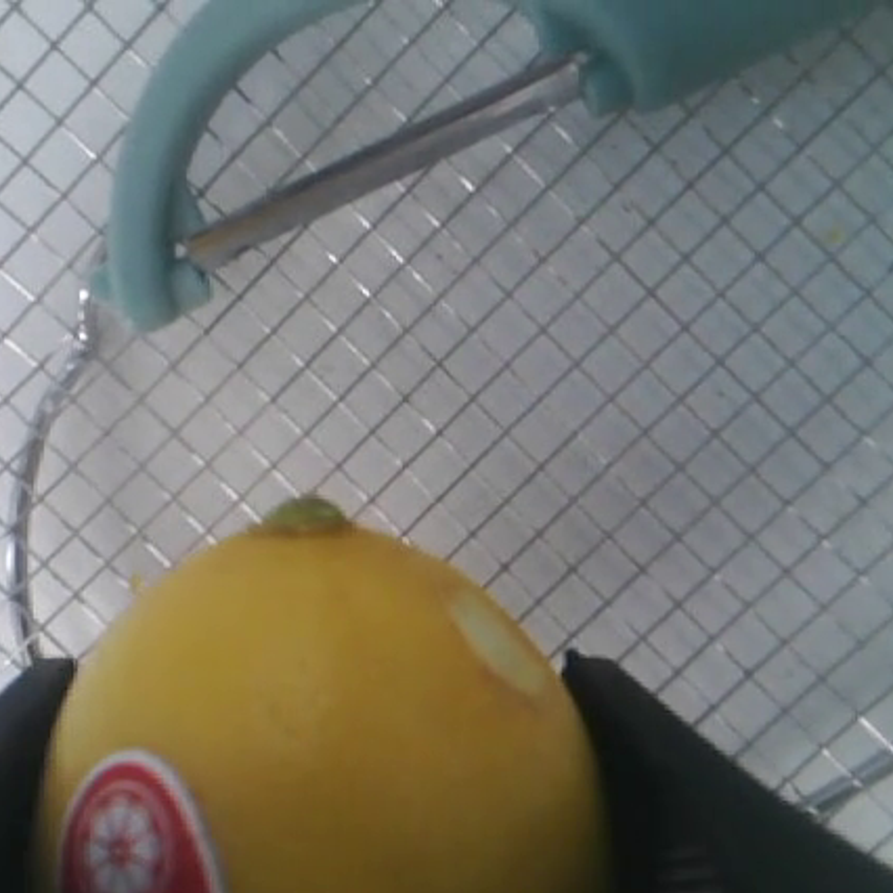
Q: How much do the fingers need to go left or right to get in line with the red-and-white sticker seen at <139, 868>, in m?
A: 0.016 m left
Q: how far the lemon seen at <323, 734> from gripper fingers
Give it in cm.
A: 3.1 cm
